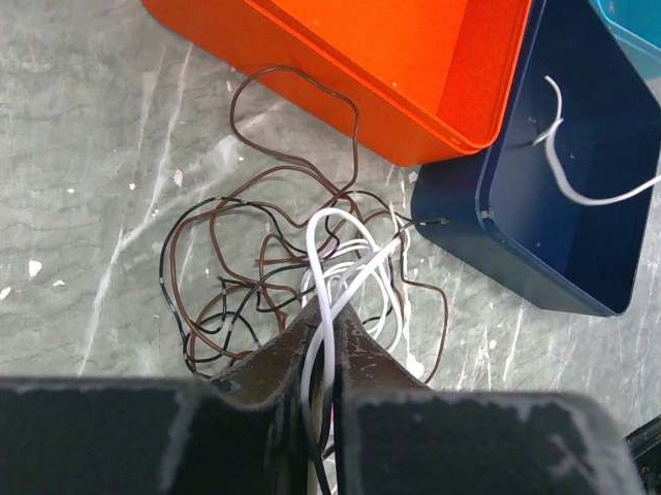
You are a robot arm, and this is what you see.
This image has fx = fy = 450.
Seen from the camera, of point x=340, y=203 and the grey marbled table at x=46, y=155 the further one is point x=340, y=203.
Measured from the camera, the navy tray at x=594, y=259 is 36 centimetres away.
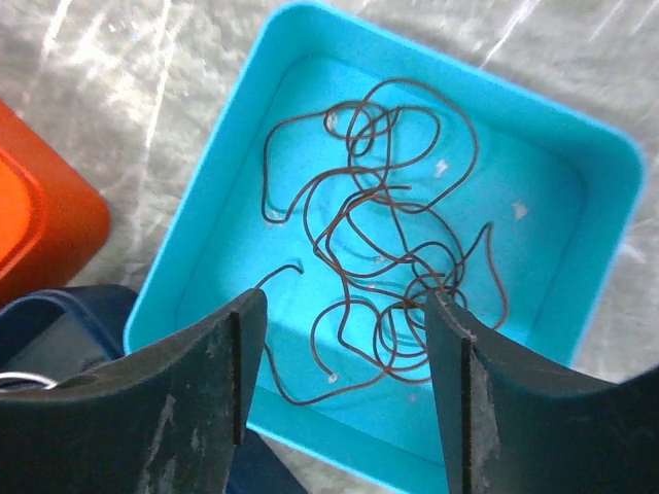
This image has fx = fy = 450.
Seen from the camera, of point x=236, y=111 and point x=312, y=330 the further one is point x=312, y=330.
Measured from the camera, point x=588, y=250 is 21 centimetres away.
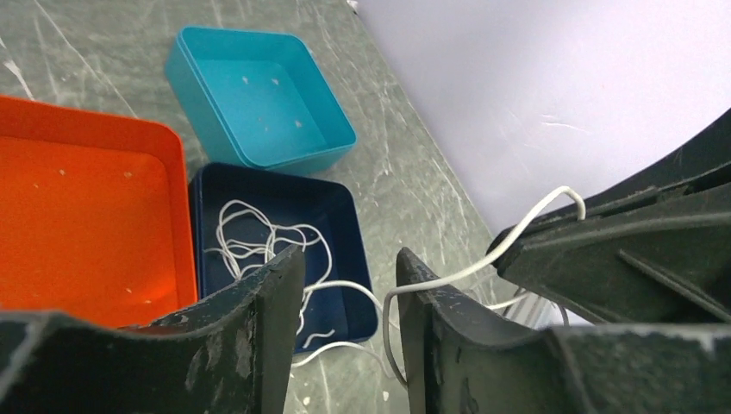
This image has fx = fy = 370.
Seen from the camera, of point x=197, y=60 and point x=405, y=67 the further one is point x=405, y=67.
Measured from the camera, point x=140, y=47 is 42 centimetres away.
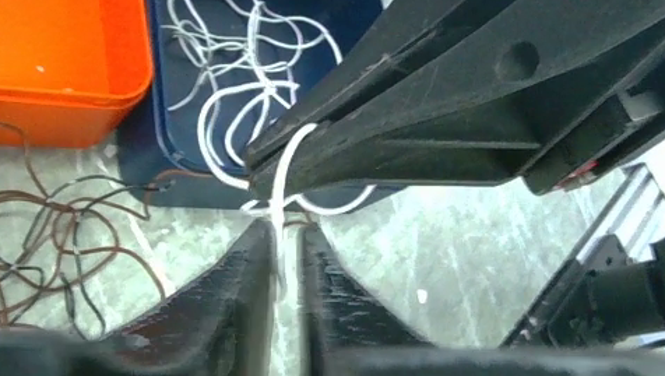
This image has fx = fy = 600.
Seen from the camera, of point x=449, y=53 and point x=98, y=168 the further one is point x=98, y=168.
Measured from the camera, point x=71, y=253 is 30 centimetres away.
